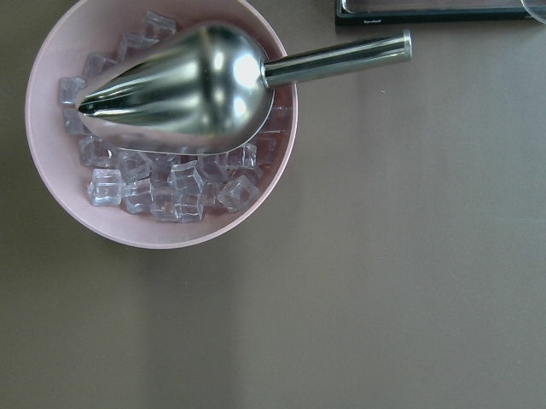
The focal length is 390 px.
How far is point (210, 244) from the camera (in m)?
0.382
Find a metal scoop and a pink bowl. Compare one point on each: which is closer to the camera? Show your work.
Metal scoop: pixel (194, 95), depth ≈ 27.1 cm
Pink bowl: pixel (91, 27), depth ≈ 30.7 cm
Comparison: 27.1 < 30.7
Answer: metal scoop
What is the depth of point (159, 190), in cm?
33.2
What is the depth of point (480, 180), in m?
0.370
